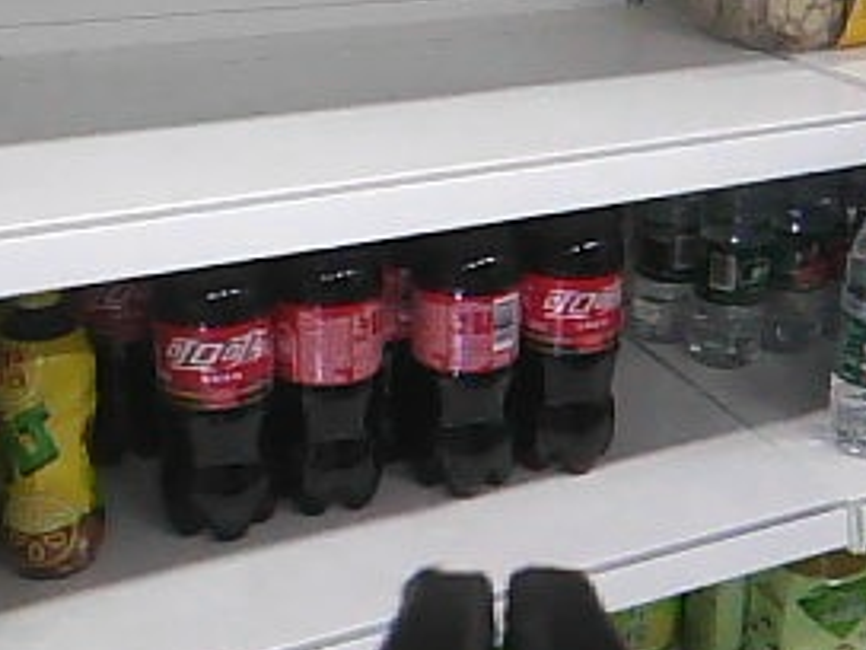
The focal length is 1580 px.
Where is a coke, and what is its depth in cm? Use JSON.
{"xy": [561, 406], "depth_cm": 113.3}
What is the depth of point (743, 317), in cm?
133.9
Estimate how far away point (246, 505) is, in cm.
105.8
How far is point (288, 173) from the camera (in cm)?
87.4
